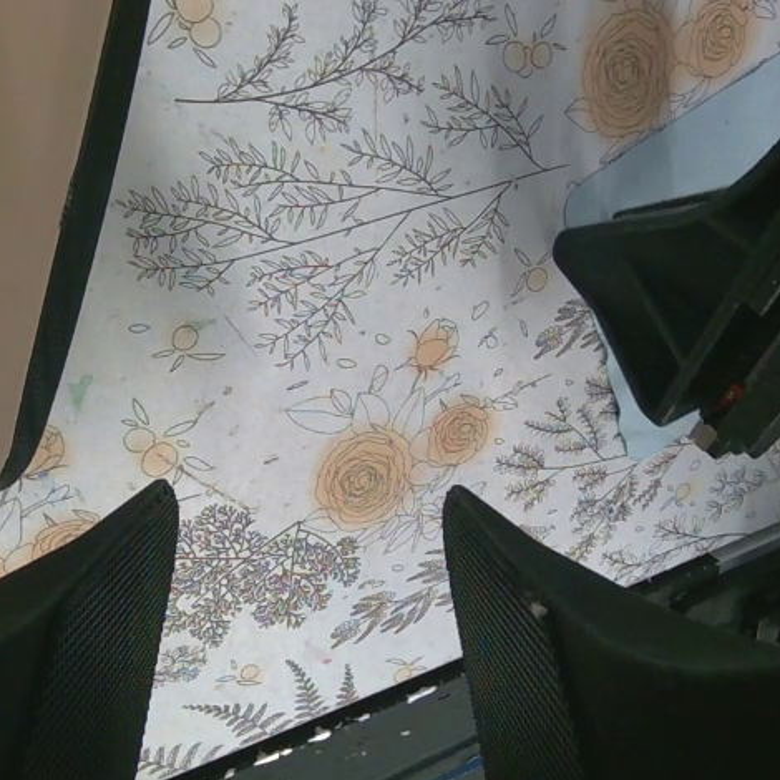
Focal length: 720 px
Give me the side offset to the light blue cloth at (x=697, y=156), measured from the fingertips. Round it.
Right 0.15 meters

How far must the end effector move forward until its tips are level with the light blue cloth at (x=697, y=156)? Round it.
0.17 meters

